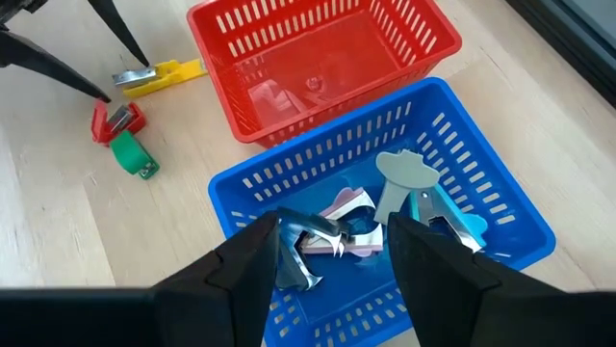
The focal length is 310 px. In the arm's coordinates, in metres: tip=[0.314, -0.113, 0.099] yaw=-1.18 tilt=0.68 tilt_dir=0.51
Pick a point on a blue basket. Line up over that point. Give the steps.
Blue basket: at (349, 313)
Where the gripper would land: (336, 246)
Offset right in the picture ≈ 0.007 m
Offset up in the picture ≈ -0.041 m
Picture right, in the arm's axes = (cos(yaw), sin(yaw)) = (cos(-1.18), sin(-1.18)) = (0.381, -0.925)
Picture up, in the arm's axes = (-sin(yaw), cos(yaw)) = (0.925, 0.381)
Move = offset right × picture right + offset up × picture up = 0.007 × (0.381, -0.925) + (-0.041) × (0.925, 0.381) = (-0.035, -0.022) m
New position = tip + move = (0.314, -0.113) + (-0.035, -0.022) = (0.279, -0.135) m
Length of the move = √((-0.035)² + (-0.022)²) = 0.041 m
Lined up already (within 0.02 m)? 0.041 ≥ 0.02, so no
